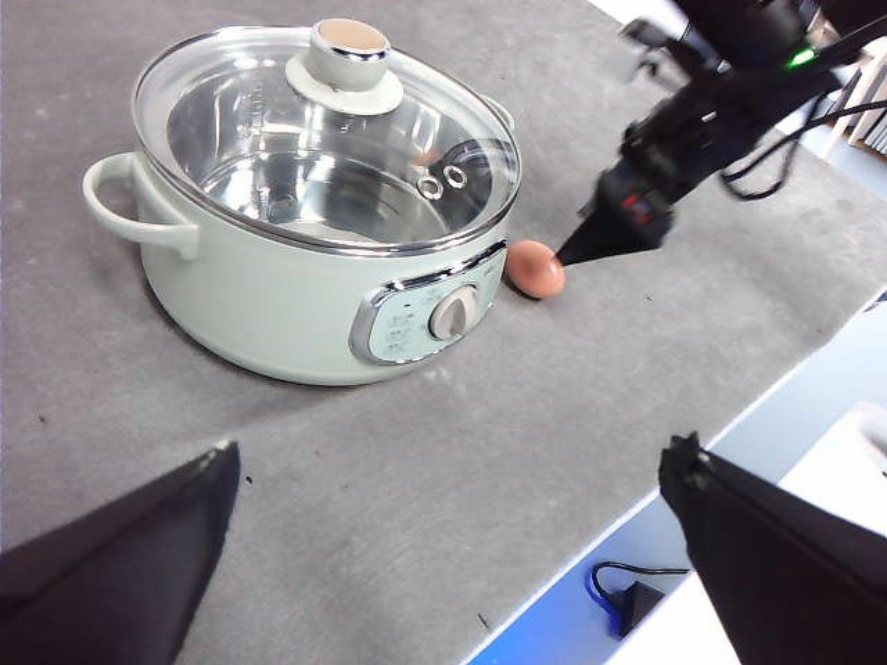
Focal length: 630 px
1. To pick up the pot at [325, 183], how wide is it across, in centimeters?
Roughly 24.5 centimeters.
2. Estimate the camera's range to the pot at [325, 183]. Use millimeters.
Close to 496 millimeters.
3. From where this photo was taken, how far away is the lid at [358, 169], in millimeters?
About 480 millimeters from the camera.
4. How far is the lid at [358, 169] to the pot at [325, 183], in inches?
About 1.3 inches.
